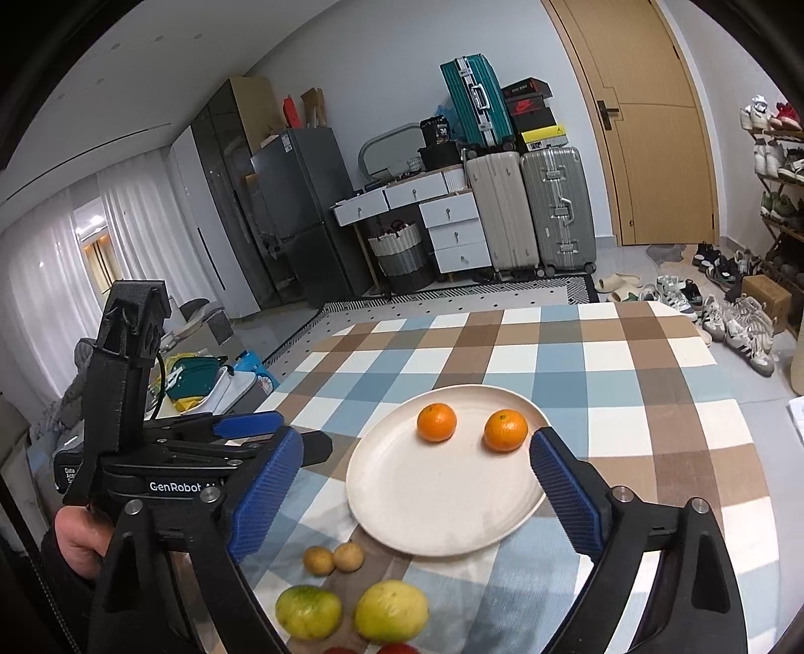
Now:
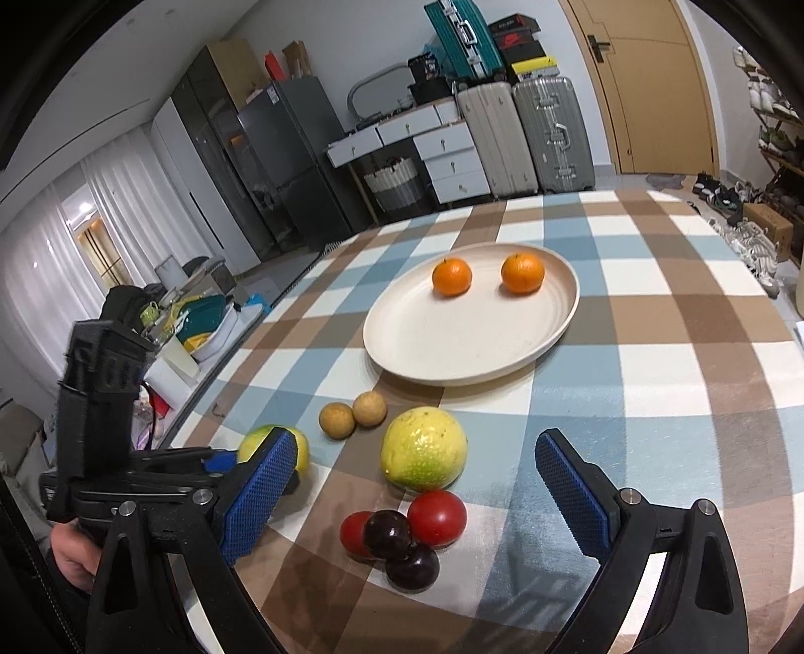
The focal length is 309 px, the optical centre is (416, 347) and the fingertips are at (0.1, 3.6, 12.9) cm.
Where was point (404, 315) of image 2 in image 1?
[385, 459]
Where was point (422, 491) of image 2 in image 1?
[387, 644]
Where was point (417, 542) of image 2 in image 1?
out of view
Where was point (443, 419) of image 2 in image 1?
[409, 598]
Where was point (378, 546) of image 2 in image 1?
out of view
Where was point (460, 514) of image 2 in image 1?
out of view
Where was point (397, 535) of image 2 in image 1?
out of view
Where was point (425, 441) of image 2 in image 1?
[391, 618]
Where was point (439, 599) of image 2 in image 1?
out of view
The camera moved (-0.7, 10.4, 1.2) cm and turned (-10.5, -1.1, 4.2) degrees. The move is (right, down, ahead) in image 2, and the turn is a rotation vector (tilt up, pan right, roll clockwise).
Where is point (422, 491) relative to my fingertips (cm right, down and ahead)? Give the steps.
Match in image 1: (387, 644)
Lens distortion: too large to triangulate
Estimated depth ≈ 17.7 cm
Right of the camera ≈ 0.4 cm
Down from the camera ≈ 8.9 cm
From the fingertips = (right, down, depth) − fingertips = (0.4, 8.9, 17.7) − (0.1, 3.6, 12.9) = (0.3, 5.3, 4.8) cm
Would closing now pinch that exact spot? no
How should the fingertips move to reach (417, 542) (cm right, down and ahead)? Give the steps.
Match in image 1: out of view, so can't triangulate
Estimated depth ≈ 15.3 cm
Right of the camera ≈ 0.1 cm
Down from the camera ≈ 11.2 cm
From the fingertips = (right, down, depth) − fingertips = (0.1, 11.2, 15.3) − (0.1, 3.6, 12.9) = (0.0, 7.6, 2.4) cm
Would closing now pinch that exact spot? no
